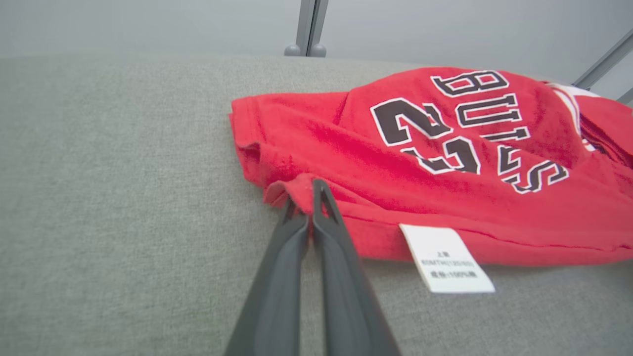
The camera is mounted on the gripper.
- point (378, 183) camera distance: 192 millimeters
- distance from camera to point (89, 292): 128 millimeters
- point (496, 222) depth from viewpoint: 190 millimeters
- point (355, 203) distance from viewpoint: 148 millimeters
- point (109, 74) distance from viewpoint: 248 millimeters
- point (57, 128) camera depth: 193 millimeters
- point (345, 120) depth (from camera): 224 millimeters
